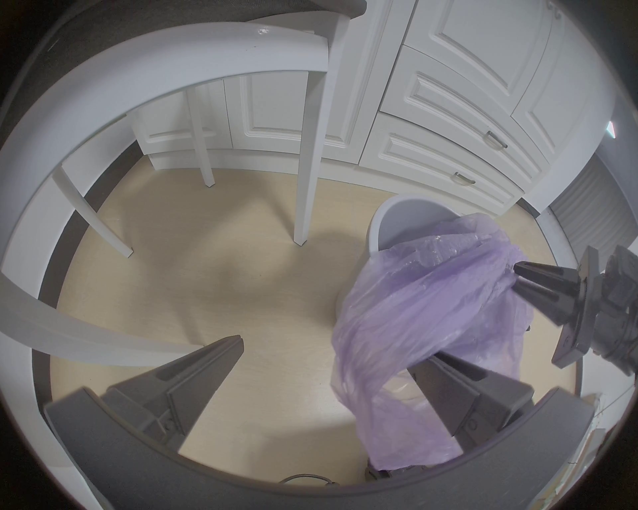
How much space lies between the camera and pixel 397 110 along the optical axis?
334mm

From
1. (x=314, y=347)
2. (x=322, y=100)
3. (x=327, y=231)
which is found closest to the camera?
(x=322, y=100)

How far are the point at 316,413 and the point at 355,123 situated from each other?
67.4cm

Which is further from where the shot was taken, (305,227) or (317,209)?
(317,209)

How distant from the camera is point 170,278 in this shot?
1.063 ft

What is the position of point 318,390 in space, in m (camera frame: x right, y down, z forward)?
(-0.002, 0.255, 0.274)

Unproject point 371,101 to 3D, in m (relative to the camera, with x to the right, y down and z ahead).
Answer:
(0.131, -0.386, 0.329)

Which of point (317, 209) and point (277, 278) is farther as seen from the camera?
point (317, 209)

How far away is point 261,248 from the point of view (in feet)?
1.329

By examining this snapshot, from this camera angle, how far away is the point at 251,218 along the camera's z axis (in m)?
0.443

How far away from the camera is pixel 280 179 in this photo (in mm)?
539

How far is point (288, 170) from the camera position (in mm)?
542

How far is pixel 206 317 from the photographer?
0.997ft

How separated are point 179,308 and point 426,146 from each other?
0.774 meters

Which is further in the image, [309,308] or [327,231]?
[327,231]

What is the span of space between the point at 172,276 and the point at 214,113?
450 millimetres

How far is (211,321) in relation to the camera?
0.303 m

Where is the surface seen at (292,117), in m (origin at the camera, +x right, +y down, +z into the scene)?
(-0.072, -0.370, 0.379)

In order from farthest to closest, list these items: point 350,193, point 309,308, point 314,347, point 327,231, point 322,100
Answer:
point 350,193, point 327,231, point 309,308, point 314,347, point 322,100

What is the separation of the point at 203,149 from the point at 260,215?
0.255 m

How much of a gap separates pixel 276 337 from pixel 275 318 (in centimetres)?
3.9

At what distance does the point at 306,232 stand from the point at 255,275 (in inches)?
5.97

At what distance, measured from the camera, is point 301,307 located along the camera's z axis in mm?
351
